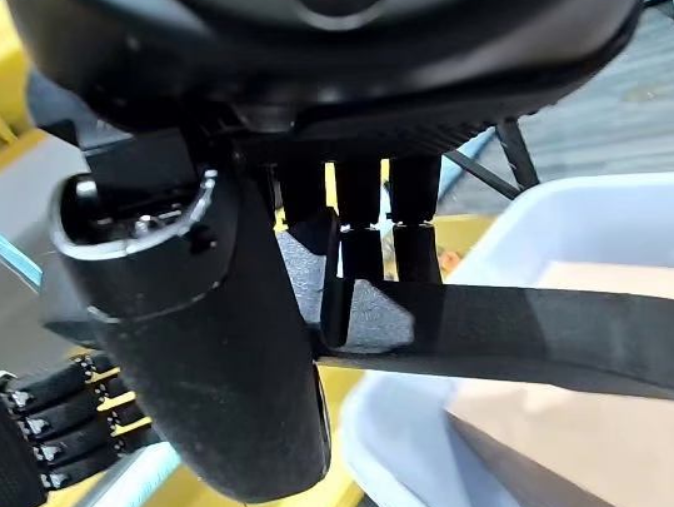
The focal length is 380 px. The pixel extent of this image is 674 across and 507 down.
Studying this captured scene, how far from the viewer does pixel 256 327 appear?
0.210ft

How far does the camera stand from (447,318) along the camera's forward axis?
3.93 inches

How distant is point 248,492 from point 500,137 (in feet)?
3.007

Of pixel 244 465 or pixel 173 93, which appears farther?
pixel 244 465

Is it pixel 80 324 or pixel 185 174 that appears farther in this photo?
pixel 80 324

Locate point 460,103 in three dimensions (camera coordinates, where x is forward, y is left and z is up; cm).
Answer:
(5.7, -1.8, 2.2)

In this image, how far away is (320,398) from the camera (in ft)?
0.292

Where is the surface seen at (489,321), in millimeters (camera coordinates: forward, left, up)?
(97, -38, -17)

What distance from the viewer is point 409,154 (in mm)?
93

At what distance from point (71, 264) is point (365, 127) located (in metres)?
0.050

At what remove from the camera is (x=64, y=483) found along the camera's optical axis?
0.227m

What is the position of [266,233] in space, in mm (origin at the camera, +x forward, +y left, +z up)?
(66, 13, 4)

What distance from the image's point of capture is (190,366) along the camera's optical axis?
0.203 feet

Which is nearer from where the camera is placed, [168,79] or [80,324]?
[168,79]

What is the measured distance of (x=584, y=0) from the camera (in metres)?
0.047

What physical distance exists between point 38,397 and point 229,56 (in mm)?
272

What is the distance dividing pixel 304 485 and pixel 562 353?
6.7 cm

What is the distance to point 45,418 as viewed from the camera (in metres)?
0.226

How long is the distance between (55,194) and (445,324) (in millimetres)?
88

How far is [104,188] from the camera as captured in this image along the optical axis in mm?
59

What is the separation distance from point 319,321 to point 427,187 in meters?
0.062
